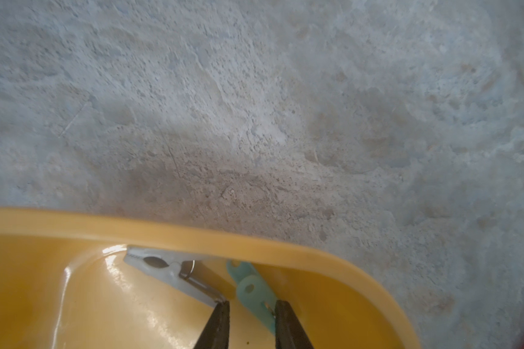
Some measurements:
Q: What's the lateral misalignment of the shallow yellow plastic storage box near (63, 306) relative to the jaws? In inches, please.
A: left by 4 inches
Q: Compute the depth of the grey plastic A-shaped clothespin in camera coordinates. In inches, please.
A: about 4 inches
Q: Would the tool's pointing direction hit within 1 inch of the grey plastic A-shaped clothespin? Reply YES or NO.
A: NO
